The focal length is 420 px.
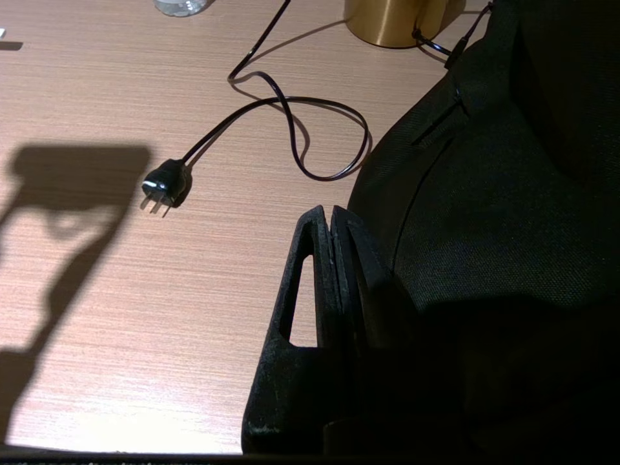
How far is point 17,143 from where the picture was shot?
391mm

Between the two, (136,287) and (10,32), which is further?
(10,32)

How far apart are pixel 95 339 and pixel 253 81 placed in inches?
11.49

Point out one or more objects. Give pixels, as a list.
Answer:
- dark fabric seat (525,194)

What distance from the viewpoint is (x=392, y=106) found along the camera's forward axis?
16.68 inches

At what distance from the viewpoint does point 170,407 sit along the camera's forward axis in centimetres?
28.3

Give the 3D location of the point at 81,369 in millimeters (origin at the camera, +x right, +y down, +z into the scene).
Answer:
(-164, 99, 293)

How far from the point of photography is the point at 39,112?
41.0 cm

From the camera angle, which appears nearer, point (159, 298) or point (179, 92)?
point (159, 298)

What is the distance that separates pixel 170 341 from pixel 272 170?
172mm

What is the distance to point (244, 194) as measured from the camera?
369mm

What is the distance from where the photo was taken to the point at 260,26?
48.2cm

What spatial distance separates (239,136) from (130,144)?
4.15 inches

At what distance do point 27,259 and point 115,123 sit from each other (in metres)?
0.153

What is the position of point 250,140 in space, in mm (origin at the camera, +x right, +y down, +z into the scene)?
(-56, -88, 399)

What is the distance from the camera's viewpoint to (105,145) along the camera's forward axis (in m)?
0.392

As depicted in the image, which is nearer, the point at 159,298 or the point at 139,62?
the point at 159,298

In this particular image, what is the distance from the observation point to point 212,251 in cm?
34.1
